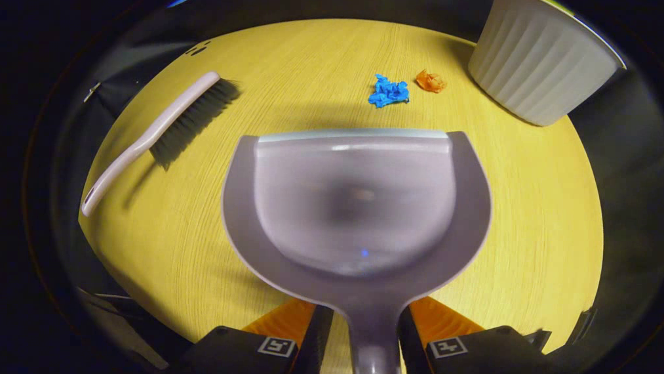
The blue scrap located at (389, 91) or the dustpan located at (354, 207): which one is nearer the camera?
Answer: the dustpan
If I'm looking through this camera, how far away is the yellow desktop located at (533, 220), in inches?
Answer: about 6.1 inches
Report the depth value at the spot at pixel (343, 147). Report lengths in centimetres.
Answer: about 17.2 centimetres
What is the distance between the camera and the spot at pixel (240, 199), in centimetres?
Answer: about 15.8 centimetres
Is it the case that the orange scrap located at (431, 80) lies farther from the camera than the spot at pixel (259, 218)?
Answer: yep
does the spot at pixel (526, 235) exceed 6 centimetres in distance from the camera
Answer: yep
